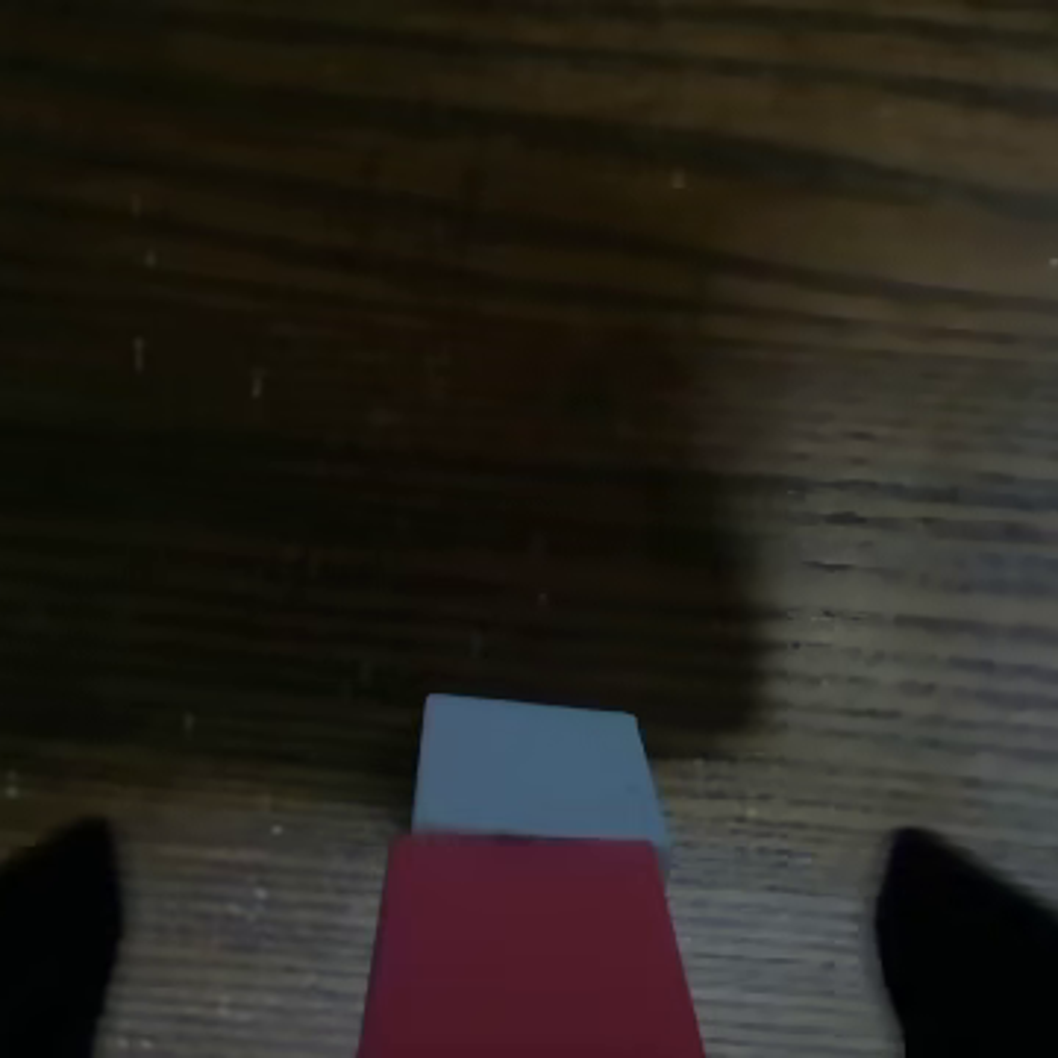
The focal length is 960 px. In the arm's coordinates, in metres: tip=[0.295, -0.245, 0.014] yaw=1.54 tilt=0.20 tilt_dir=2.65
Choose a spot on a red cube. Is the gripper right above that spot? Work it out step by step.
Red cube: pixel (533, 947)
Going straight down, the gripper lands at: (481, 765)
Error right in the image ≈ 0.004 m
Error up in the image ≈ 0.007 m (measured parallel to the ground, though from here the point appears below the landing spot)
Image right, in the arm's axes = (cos(yaw), sin(yaw)) = (cos(1.54), sin(1.54)) = (0.031, 1.000)
Image up, in the arm's axes = (-sin(yaw), cos(yaw)) = (-1.000, 0.031)
Move = error right × image right + error up × image up = 0.004 × (0.031, 1.000) + 0.007 × (-1.000, 0.031) = (-0.007, 0.004) m
Goal = tip + move = (0.295, -0.245) + (-0.007, 0.004) = (0.288, -0.241) m
Distance to move = √((-0.007)² + 0.004²) = 0.008 m
Lined up (within 0.02 m)? 0.008 < 0.02, so yes
